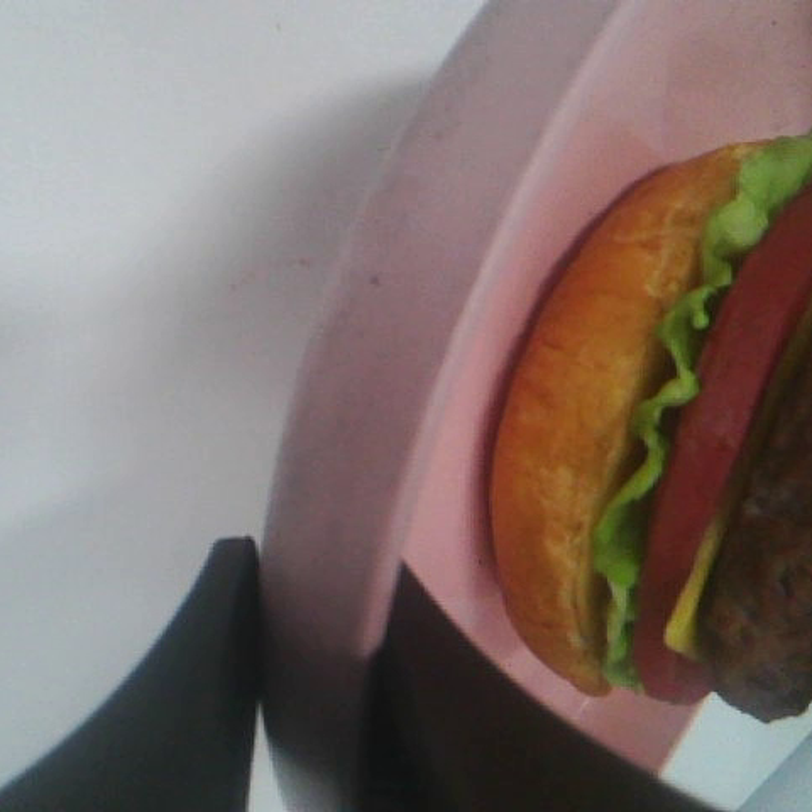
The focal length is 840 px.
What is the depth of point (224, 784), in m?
0.063
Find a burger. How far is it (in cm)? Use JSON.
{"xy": [657, 477], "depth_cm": 13.4}
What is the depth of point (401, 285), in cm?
8.3
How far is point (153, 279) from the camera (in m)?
0.203
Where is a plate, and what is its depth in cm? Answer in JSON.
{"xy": [374, 413], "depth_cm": 8.3}
